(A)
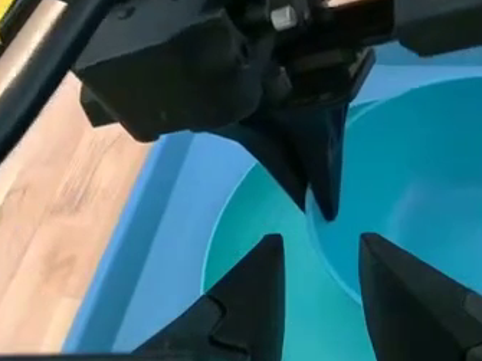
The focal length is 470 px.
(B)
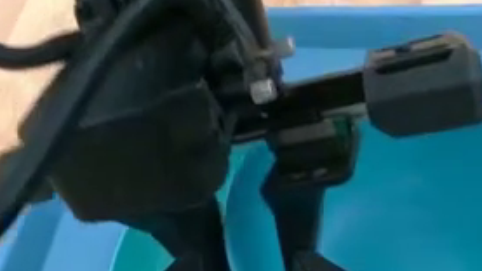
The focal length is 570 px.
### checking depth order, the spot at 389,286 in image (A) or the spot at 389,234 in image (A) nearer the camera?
The spot at 389,286 in image (A)

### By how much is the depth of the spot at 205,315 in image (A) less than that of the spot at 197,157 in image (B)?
7.5 cm

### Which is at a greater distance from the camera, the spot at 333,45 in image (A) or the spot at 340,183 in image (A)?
The spot at 340,183 in image (A)

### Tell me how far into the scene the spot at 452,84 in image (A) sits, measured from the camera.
22.6 cm

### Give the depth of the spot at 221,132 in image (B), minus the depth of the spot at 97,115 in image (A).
-7.5 cm

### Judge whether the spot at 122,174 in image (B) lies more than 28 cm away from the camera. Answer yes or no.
No

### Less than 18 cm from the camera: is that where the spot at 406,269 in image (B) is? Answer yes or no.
No

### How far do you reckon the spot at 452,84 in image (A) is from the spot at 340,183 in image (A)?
7.5 cm

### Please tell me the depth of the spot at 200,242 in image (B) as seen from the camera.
22.7 cm

